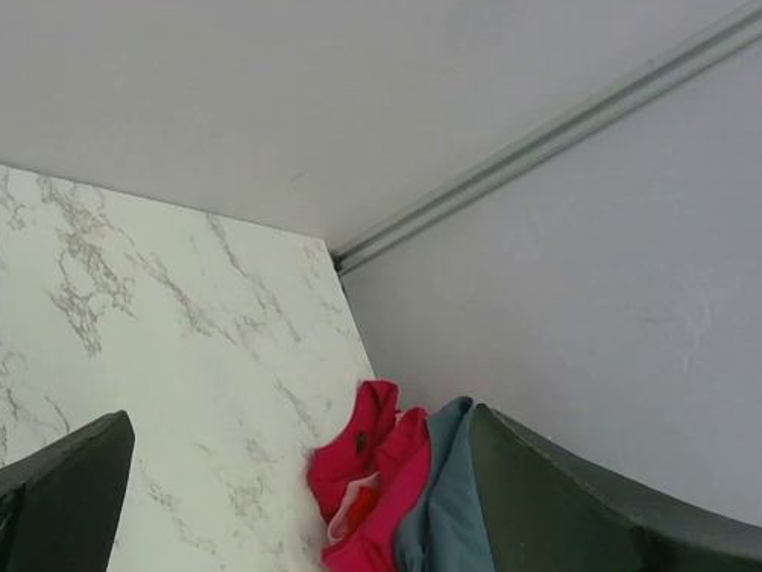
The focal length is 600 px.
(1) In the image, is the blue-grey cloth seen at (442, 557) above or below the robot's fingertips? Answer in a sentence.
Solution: In the image, the blue-grey cloth seen at (442, 557) is below the robot's fingertips.
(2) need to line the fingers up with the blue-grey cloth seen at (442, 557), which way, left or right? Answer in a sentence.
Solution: In the photo, the blue-grey cloth seen at (442, 557) is found to the right of the gripper.
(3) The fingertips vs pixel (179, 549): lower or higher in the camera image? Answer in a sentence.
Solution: The fingertips are higher in the camera image.
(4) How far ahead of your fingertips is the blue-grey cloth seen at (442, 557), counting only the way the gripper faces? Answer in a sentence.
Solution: Along the tool axis, the blue-grey cloth seen at (442, 557) sits beyond the tool tip by 0.082 m.
